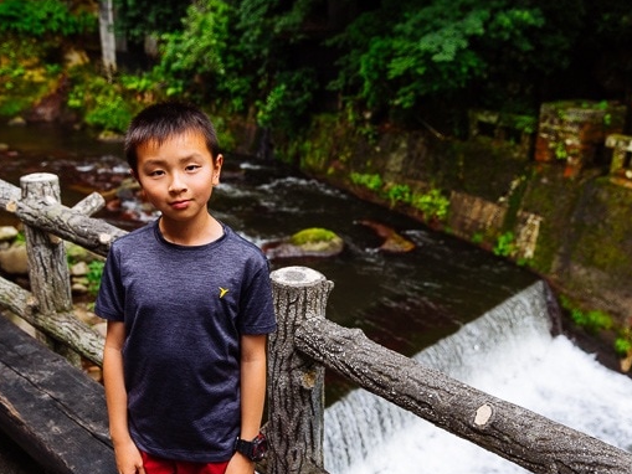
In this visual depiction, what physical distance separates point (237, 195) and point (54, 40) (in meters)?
11.2

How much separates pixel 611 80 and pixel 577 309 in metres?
3.72

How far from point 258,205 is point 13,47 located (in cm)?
1197

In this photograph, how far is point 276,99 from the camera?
11.3m

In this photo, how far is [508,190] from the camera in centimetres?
805

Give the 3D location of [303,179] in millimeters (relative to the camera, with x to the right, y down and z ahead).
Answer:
(-240, -1108, 11203)

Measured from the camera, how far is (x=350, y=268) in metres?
7.46

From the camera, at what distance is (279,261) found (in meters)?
7.46

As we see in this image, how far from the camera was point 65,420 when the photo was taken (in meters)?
2.48

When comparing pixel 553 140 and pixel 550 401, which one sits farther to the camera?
pixel 553 140

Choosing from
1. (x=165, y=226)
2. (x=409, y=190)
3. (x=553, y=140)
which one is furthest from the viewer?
(x=409, y=190)

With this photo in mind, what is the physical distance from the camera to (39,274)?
129 inches

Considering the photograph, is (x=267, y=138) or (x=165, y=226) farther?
(x=267, y=138)

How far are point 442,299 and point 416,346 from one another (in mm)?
1229

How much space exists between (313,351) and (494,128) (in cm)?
753

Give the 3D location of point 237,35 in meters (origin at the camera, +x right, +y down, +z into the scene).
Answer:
(-1.70, -4.38, 12.62)

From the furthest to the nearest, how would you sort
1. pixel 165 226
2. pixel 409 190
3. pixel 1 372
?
pixel 409 190 > pixel 1 372 > pixel 165 226

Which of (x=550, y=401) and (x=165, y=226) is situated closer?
(x=165, y=226)

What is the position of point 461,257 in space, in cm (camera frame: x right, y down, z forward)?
(196, 28, 795)

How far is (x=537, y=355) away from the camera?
21.8ft

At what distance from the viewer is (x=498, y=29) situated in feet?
23.7

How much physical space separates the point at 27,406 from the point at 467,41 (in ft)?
20.3

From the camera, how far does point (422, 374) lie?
69.9 inches
